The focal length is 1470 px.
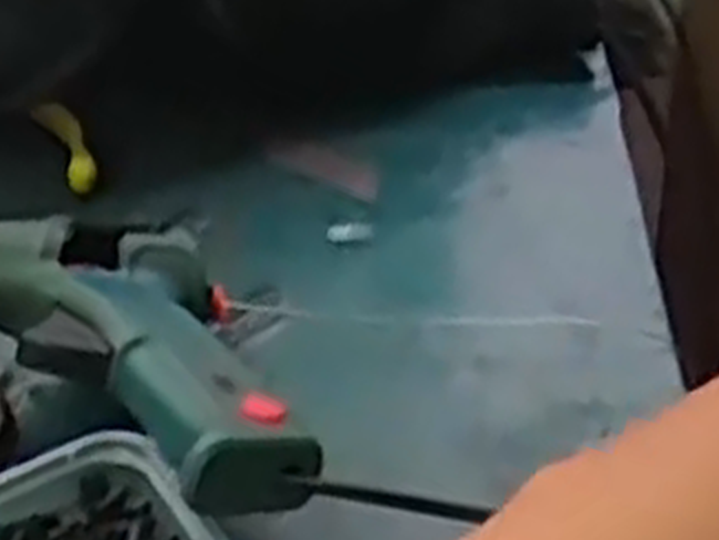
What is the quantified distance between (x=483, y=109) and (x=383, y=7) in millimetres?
55

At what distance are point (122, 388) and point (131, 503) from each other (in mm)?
33

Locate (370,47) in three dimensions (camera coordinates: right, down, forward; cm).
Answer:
(0.4, -8.8, 58.0)

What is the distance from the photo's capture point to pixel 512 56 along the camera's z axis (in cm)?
57.6

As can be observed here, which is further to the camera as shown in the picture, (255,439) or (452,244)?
(452,244)

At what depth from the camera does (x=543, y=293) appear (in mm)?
496

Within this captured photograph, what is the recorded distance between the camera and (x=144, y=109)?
571mm

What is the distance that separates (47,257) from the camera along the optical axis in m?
0.456

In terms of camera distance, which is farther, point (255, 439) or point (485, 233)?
point (485, 233)

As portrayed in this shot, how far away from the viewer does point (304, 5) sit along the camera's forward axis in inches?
22.92

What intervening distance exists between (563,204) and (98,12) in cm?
18.9

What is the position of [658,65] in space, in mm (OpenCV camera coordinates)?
(174, -120, 875)

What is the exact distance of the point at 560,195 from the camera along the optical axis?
54.4 cm

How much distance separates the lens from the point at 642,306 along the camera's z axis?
1.638 feet

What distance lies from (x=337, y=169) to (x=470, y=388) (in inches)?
4.64

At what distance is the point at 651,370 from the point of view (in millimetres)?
485

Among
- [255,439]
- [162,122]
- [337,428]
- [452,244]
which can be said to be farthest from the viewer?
[162,122]

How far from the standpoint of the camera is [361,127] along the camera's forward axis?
22.58 inches

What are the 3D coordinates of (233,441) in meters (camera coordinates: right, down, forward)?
(-0.033, 0.045, 0.388)

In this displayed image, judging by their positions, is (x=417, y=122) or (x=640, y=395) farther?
(x=417, y=122)

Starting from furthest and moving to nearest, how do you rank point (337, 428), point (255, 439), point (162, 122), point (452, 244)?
point (162, 122)
point (452, 244)
point (337, 428)
point (255, 439)

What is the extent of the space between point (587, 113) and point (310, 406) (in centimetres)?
19.0
